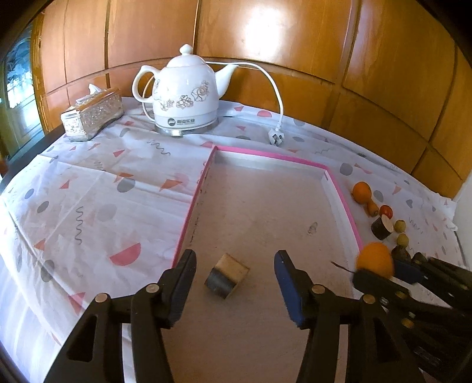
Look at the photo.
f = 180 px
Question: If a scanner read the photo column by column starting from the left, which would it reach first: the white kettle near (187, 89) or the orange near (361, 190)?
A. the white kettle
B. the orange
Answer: A.

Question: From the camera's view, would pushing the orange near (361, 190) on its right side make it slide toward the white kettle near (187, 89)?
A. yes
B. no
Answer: A.

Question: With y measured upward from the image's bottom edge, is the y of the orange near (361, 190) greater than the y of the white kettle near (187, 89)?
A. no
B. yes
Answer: A.

